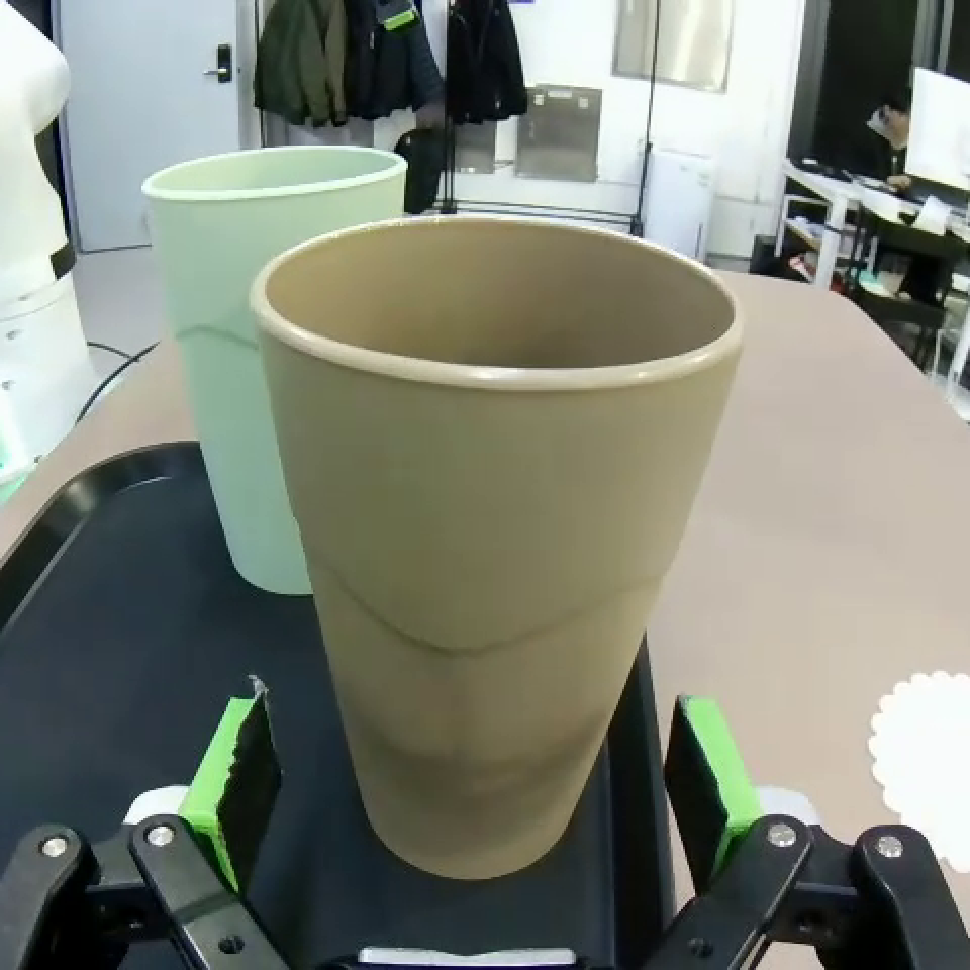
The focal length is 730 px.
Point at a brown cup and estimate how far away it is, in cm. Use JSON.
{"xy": [500, 389], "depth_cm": 8.8}
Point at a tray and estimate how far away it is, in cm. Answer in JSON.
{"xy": [73, 696], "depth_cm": 23.7}
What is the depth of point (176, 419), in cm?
40.0
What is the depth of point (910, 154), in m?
2.04
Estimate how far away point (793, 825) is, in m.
0.09
